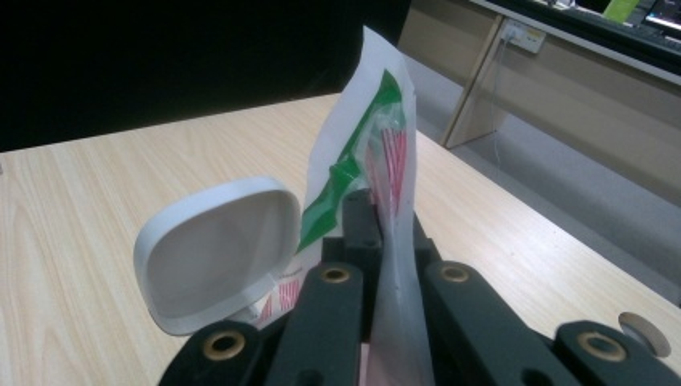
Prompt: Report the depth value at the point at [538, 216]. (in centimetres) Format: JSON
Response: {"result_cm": 48.2}

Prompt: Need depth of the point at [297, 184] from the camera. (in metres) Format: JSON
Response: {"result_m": 0.431}

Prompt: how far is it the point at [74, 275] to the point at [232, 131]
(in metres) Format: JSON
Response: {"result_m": 0.262}

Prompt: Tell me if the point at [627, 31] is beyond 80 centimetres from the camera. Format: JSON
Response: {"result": true}

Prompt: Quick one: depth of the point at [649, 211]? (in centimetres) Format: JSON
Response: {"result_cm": 177.3}

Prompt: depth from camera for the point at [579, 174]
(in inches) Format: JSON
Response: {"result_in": 76.2}

